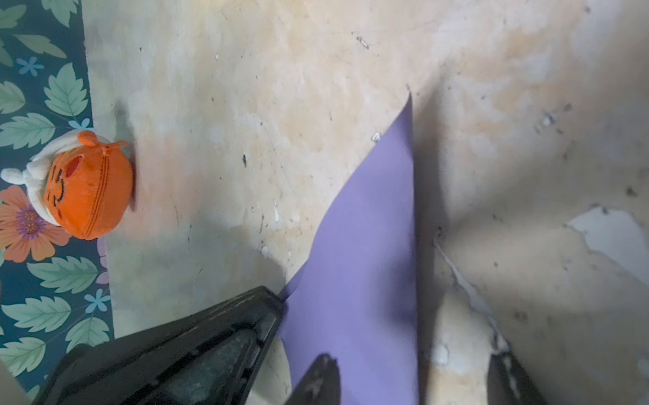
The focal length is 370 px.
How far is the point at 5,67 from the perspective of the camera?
2.133 feet

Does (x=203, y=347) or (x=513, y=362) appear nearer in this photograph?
(x=513, y=362)

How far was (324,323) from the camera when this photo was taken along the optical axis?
0.518ft

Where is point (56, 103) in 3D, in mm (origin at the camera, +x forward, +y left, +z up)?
(676, 410, 152)

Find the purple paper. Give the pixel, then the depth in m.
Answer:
(367,241), 0.127 m

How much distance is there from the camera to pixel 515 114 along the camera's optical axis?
83 millimetres

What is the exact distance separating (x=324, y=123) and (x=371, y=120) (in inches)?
1.09

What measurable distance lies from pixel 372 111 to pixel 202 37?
0.533ft

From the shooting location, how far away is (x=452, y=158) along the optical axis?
0.327 feet

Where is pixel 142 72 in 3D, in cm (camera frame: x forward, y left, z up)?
(36.4, 15.7, 11.1)

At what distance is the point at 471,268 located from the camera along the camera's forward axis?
0.099 meters

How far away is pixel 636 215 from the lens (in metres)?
0.064

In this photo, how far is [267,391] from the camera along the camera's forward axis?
0.216 meters

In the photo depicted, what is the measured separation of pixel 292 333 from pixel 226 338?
0.028 meters

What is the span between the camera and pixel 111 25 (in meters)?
0.455

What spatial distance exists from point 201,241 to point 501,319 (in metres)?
0.224

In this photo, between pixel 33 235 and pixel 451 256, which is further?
pixel 33 235

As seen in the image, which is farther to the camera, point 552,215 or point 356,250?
point 356,250
